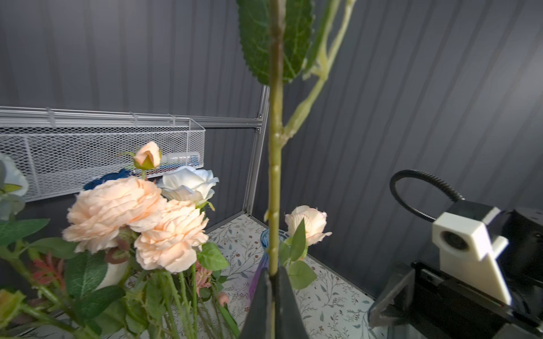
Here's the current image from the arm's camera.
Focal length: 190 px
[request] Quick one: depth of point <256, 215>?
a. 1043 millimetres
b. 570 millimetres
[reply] a. 1043 millimetres
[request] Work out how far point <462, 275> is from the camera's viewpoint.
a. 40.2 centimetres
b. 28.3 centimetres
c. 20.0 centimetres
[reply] c. 20.0 centimetres
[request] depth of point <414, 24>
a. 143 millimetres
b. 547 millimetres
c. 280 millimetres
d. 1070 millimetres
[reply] b. 547 millimetres
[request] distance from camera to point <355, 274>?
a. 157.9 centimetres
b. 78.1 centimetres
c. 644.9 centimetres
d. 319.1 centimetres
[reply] b. 78.1 centimetres
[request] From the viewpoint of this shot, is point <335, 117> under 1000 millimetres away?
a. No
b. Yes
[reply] b. Yes
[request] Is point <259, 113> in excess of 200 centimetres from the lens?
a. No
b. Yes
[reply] a. No
